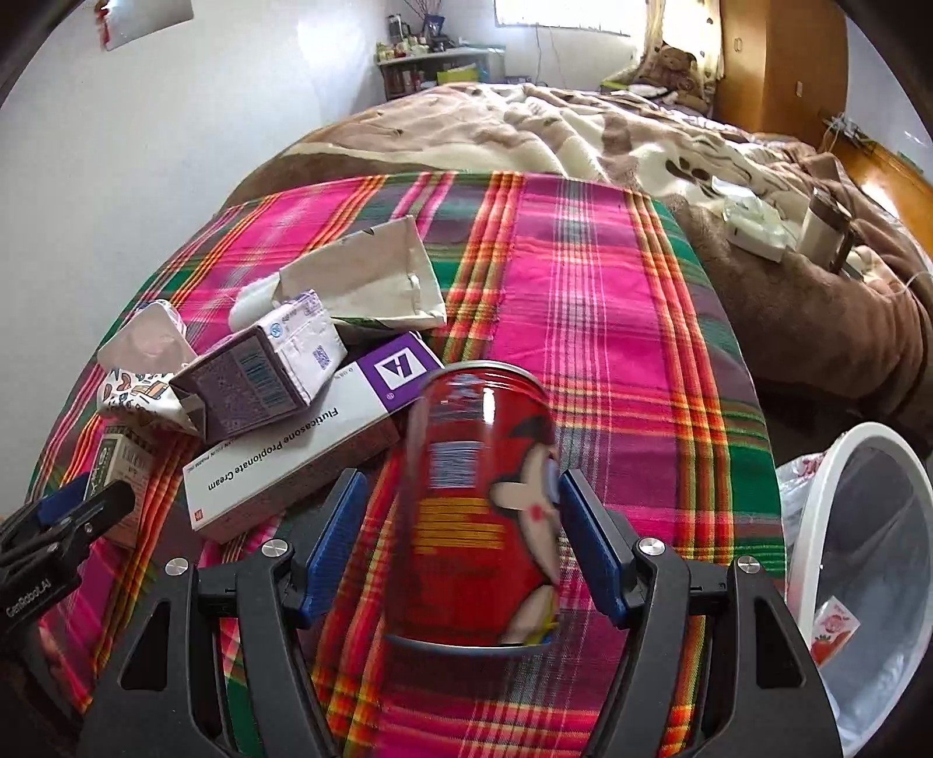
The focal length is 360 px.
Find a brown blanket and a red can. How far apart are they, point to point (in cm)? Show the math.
Brown blanket: pixel (583, 134), depth: about 55.3 cm
Red can: pixel (481, 502), depth: about 9.0 cm
Gap in the image plane: about 58.6 cm
Depth gap = 55.3 - 9.0 = 46.3 cm
Distance = sqrt(gap in the image plane^2 + depth gap^2) = sqrt(58.6^2 + 46.3^2) = 74.7 cm
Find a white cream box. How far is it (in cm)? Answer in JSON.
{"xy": [292, 461], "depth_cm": 13.1}
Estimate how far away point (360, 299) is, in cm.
19.1
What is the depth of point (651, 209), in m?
0.268
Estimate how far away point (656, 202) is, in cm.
28.0
